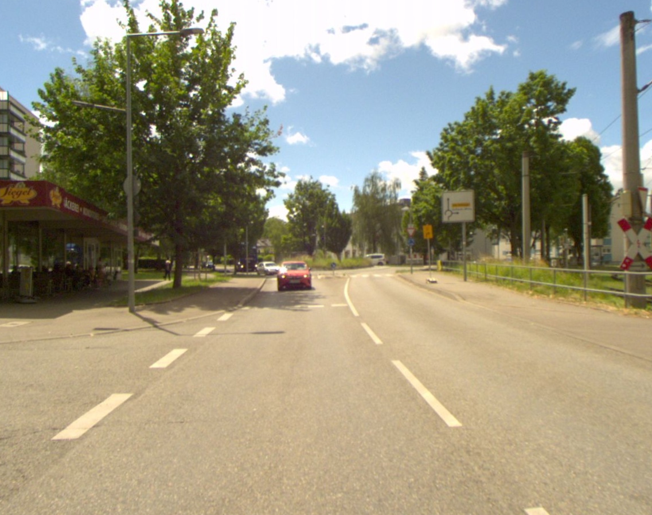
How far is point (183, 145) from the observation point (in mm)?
19711

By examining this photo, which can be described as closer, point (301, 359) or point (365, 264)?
point (301, 359)

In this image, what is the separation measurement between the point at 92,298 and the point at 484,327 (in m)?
15.6

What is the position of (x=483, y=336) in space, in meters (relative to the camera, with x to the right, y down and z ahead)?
(3.04, 1.56, 10.41)

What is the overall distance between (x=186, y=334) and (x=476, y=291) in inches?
493

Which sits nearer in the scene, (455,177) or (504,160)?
(504,160)

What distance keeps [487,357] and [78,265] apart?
87.5 ft

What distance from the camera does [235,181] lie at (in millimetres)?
23932

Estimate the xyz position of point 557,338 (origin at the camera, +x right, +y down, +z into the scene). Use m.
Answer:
(4.23, 1.51, 9.85)

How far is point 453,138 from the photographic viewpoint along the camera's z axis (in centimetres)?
3895

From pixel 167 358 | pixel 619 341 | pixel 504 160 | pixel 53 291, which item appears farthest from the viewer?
pixel 504 160

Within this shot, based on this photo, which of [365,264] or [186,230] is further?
[365,264]

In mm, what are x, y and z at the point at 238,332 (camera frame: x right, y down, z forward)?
(-2041, 1730, 11869)

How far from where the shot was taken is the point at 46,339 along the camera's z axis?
10755 millimetres

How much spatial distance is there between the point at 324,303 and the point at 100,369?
11.2m

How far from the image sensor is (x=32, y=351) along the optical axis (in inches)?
379

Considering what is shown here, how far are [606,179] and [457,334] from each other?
59.4 meters

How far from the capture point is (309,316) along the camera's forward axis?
580 inches

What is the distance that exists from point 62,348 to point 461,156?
32.2 meters

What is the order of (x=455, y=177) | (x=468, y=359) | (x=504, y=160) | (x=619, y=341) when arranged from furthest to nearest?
(x=455, y=177) > (x=504, y=160) > (x=619, y=341) > (x=468, y=359)

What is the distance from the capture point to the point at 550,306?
49.9 feet

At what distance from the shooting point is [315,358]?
8.55 meters

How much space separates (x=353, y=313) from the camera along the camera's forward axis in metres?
15.2
